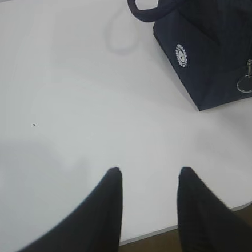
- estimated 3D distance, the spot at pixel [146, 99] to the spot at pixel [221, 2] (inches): 7.6
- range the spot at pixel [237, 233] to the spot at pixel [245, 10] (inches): 11.7
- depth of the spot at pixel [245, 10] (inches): 12.0
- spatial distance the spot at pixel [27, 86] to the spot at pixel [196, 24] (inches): 11.9
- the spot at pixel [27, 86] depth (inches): 19.6
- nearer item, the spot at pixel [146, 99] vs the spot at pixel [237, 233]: spot at pixel [237, 233]
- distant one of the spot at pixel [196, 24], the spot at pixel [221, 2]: spot at pixel [196, 24]
